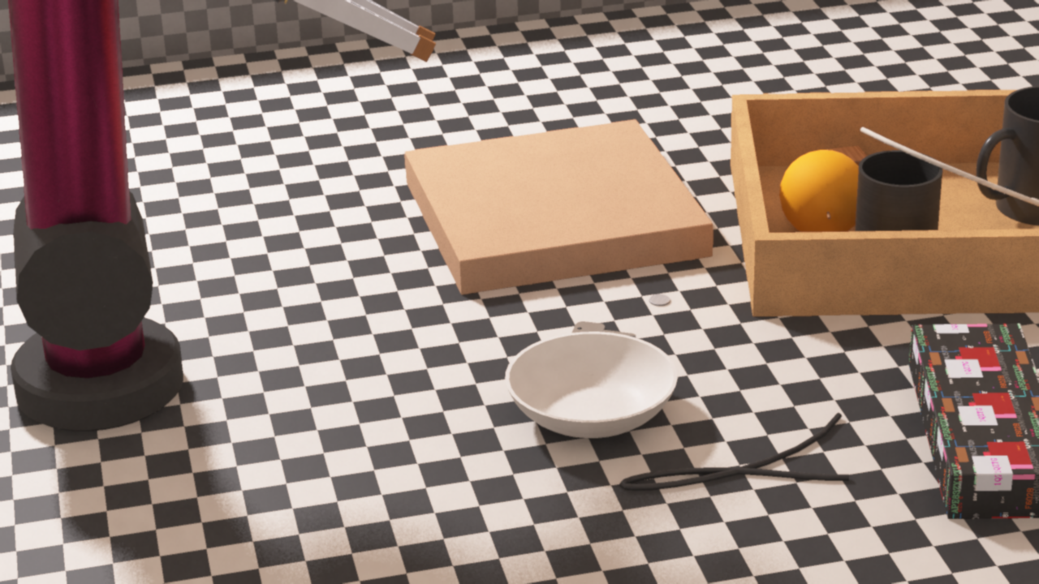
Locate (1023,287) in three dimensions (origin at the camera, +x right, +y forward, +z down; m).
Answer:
(0.433, 1.871, -0.004)

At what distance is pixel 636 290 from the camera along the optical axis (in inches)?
76.19

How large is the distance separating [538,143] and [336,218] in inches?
8.36

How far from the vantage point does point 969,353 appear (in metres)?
1.749

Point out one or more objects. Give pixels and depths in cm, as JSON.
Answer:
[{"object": "coin", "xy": [659, 300], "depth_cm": 191.5}]

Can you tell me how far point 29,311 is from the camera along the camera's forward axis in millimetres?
1704

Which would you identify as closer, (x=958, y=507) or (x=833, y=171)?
(x=958, y=507)

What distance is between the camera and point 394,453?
1.719 m

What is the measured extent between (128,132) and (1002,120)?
0.883 metres

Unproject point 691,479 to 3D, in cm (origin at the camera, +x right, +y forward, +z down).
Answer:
(13.2, 166.8, 14.4)

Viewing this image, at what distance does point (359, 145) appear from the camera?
221.1 cm

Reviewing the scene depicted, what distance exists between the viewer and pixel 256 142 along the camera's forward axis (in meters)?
2.224

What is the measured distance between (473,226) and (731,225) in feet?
0.813

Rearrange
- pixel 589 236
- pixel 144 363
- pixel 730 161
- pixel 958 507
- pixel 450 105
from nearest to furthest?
1. pixel 958 507
2. pixel 144 363
3. pixel 589 236
4. pixel 730 161
5. pixel 450 105

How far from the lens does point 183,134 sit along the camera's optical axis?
224.6 centimetres

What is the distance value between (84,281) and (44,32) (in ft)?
0.665

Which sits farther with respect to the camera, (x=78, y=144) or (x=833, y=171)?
(x=833, y=171)

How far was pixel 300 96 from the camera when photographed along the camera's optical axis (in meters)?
2.320
